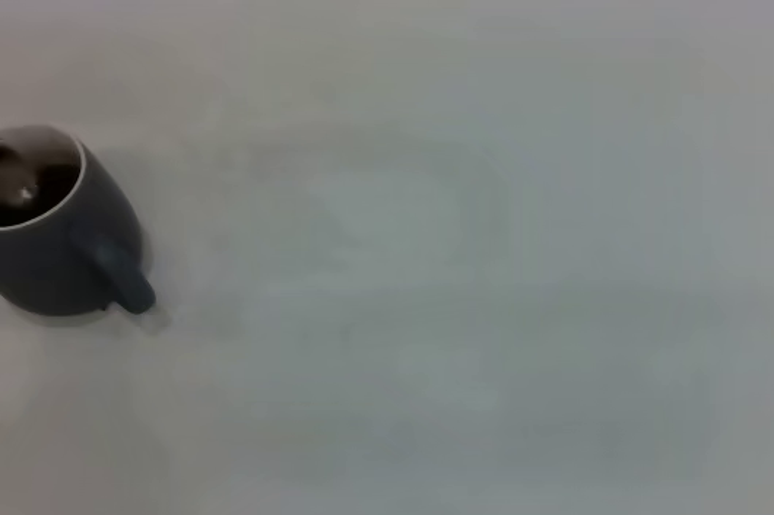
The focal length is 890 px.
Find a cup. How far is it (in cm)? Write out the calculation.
Position in the image: (66, 235)
Opposite edges: (78, 140), (78, 314)
Size in the image = 314 - 140 = 174 px
True size ~ 10.5 cm
Depth = focal length * true size / size in the image = 890 * 10.5 / 174 = 53.7 cm
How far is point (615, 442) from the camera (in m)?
0.52
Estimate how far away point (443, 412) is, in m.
0.53
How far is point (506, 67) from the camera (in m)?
0.67
